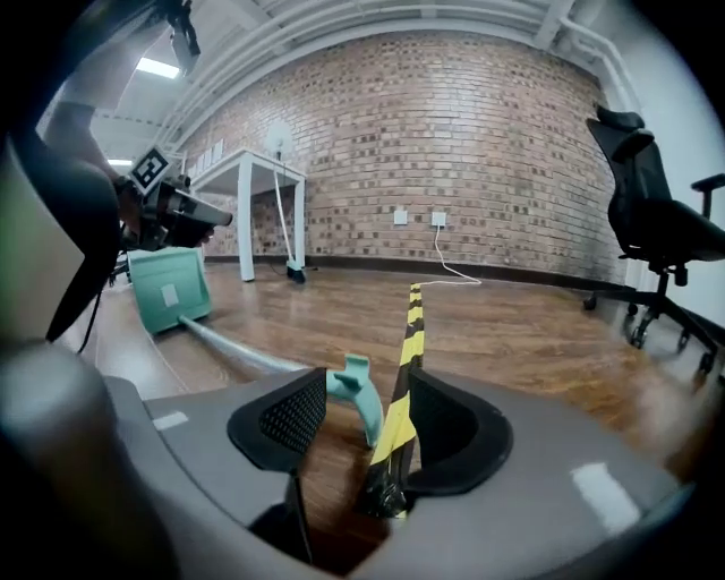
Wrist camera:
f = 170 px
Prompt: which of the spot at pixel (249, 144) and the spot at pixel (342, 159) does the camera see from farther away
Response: That would be the spot at pixel (249, 144).

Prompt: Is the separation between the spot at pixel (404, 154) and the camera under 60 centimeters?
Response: No.

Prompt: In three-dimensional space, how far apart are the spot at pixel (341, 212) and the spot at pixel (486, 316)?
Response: Approximately 114.3 centimeters.

